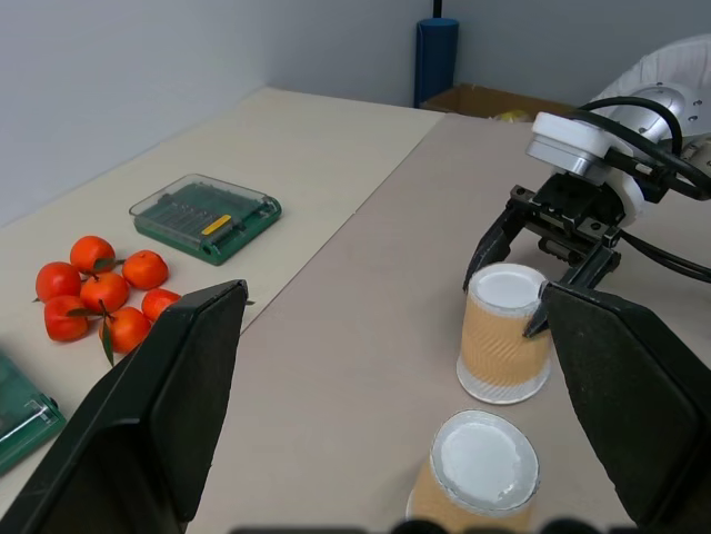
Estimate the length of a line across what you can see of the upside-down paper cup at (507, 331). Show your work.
Physical size ≈ 10.3 cm
Opposite edges: (498, 404), (517, 265)
Size in the image = √((517 - 498)² + (404 - 265)²) = 140 px
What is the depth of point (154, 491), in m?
0.063
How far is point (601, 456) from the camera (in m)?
0.080
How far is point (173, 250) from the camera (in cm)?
49.1
